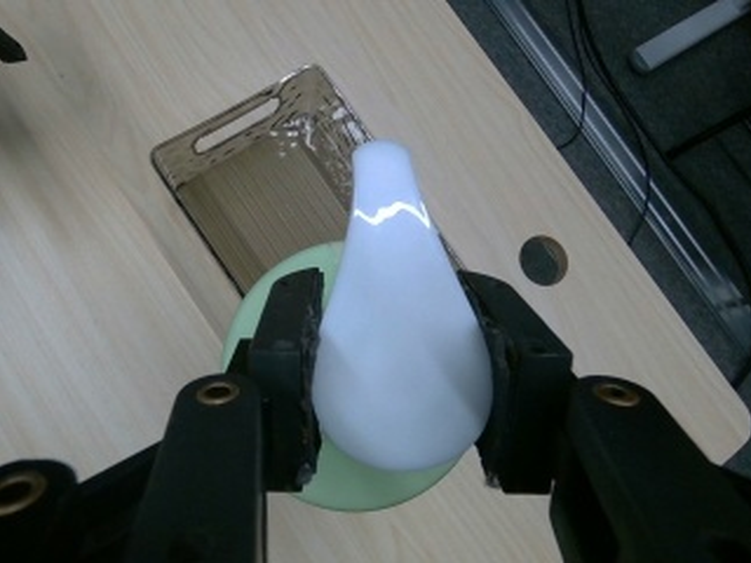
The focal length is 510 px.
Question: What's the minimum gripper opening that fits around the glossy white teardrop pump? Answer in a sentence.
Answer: I'd estimate 2.7cm.

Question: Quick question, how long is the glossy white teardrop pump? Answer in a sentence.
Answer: It comes to about 5.0cm.

